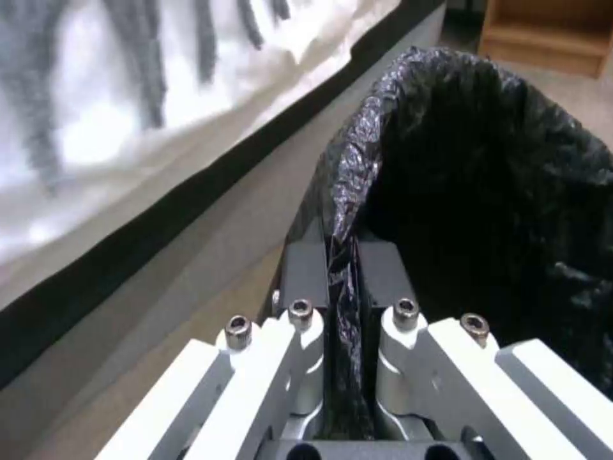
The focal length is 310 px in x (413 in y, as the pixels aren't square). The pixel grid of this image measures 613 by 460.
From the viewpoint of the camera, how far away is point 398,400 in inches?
3.75

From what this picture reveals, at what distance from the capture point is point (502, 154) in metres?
0.18

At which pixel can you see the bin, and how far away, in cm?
(485,191), 19.8 cm

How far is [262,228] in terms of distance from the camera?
0.59m

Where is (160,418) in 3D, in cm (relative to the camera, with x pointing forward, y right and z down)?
(6.8, -3.3, 3.0)

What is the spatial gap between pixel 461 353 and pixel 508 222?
161 mm

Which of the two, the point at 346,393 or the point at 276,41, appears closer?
the point at 346,393

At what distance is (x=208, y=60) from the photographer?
286 millimetres

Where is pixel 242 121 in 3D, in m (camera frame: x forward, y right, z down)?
(0.358, -0.076, -0.096)

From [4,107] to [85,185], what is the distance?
0.188ft

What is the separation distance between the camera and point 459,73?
16.3 cm

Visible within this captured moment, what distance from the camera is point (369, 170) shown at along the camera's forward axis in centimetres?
13.3

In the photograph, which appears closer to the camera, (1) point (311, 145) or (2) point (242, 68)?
(2) point (242, 68)

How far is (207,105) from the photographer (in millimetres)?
297

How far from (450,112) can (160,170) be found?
0.824ft

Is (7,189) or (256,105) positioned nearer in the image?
(7,189)

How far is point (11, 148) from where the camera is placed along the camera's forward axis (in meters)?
0.19

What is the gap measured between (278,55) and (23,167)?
24.1cm
